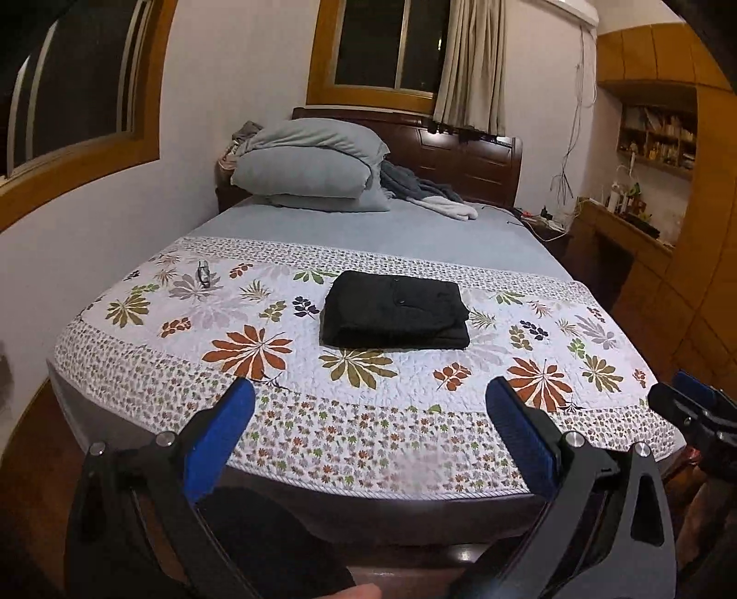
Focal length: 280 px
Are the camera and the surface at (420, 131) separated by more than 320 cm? no
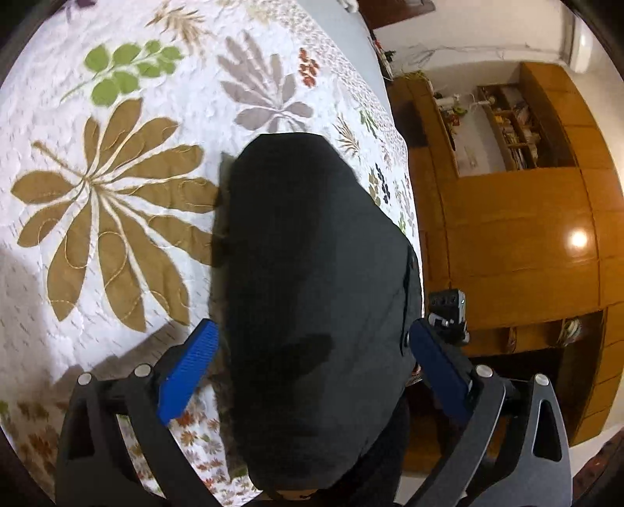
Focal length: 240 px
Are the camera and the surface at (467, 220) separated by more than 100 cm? yes
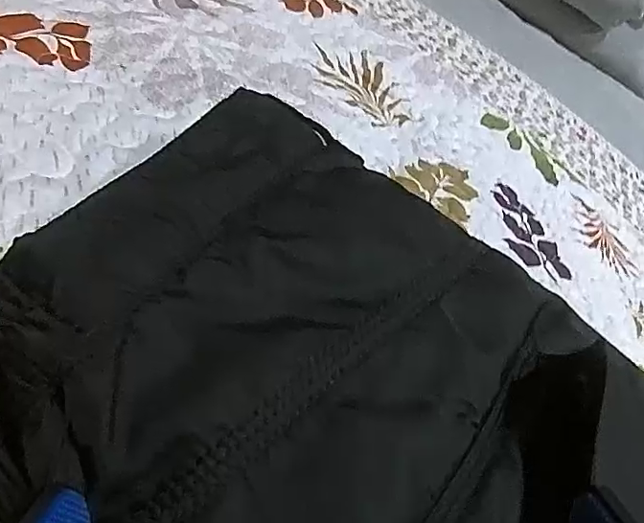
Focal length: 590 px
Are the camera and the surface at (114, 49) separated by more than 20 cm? yes
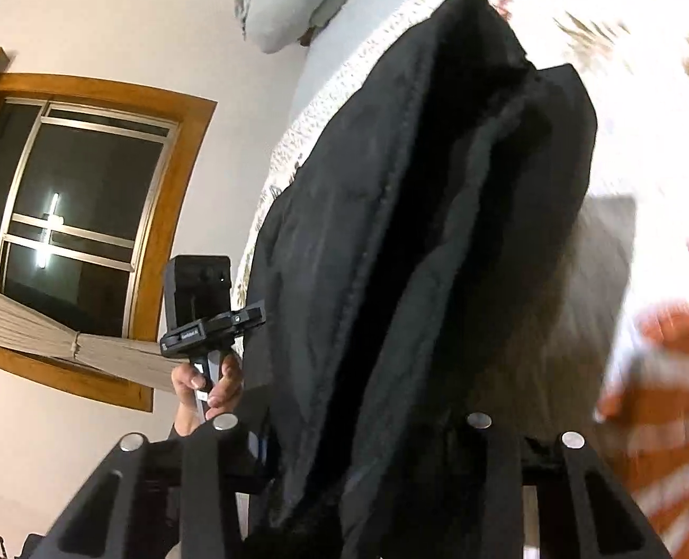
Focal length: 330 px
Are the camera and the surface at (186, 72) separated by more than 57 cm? yes
